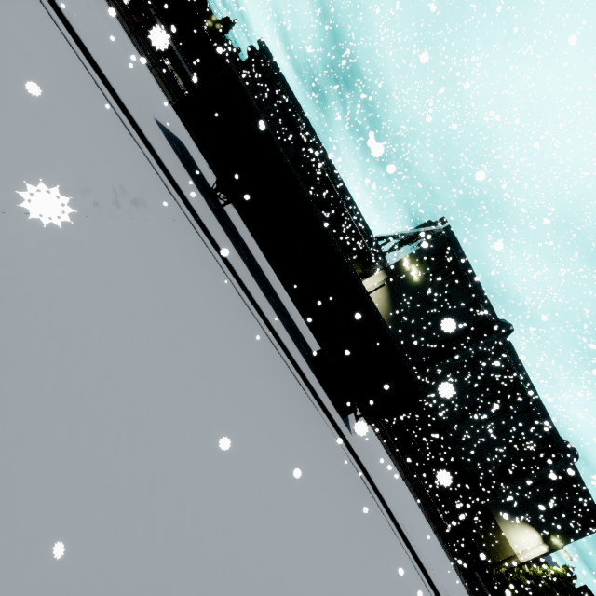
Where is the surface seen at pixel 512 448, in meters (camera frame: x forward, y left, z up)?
(35.03, -25.23, -17.68)

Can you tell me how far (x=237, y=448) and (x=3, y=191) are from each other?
5012mm

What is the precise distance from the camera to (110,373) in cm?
370

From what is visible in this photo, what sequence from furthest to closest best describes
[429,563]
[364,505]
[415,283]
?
[415,283], [429,563], [364,505]

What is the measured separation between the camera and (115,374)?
3752 millimetres

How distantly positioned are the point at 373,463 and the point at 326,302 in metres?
8.21

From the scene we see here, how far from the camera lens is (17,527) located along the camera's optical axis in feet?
7.27

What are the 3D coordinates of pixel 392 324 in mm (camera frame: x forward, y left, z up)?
(32875, -10428, -2928)

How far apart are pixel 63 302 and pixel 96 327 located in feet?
1.56

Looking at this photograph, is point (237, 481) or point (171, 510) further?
point (237, 481)

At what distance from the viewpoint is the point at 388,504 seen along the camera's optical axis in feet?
39.9

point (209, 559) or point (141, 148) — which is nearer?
point (209, 559)

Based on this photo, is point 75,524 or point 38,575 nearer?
point 38,575

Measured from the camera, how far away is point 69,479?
8.84 feet

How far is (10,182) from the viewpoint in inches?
154

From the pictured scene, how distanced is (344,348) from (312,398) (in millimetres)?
2508

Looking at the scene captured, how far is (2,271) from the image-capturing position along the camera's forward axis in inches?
125

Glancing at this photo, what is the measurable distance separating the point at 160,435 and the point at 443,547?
25877mm

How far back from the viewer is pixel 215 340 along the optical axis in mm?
6805

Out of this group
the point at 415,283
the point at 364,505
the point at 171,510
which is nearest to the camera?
the point at 171,510

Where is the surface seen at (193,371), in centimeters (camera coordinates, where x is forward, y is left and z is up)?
(532, 187, -131)

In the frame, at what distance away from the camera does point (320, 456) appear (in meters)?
8.91

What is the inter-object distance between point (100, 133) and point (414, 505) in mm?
24921
